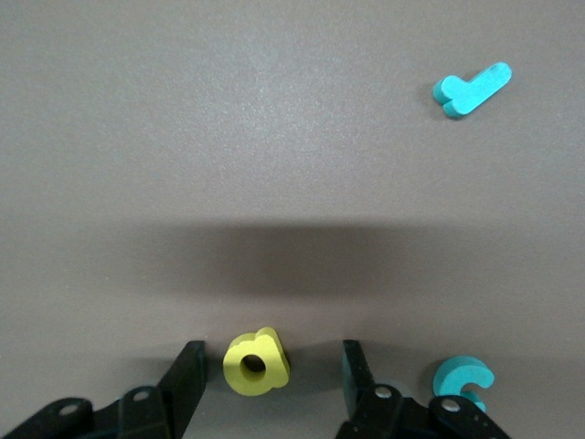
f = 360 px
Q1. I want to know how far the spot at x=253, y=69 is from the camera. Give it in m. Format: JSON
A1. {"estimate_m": 0.138}

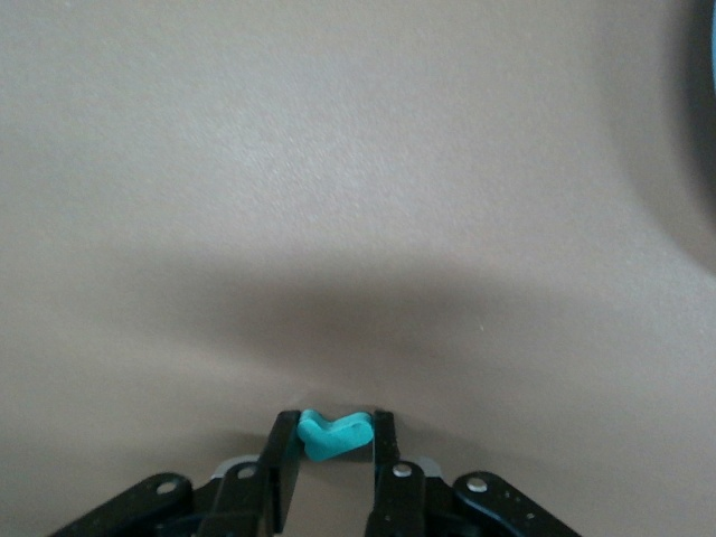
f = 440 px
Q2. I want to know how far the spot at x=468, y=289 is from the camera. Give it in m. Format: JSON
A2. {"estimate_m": 0.154}

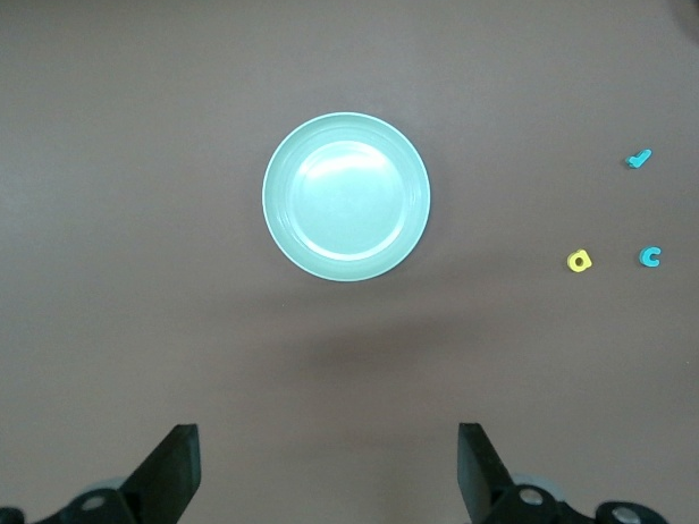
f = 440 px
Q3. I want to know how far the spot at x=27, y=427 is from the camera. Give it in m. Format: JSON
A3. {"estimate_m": 0.607}

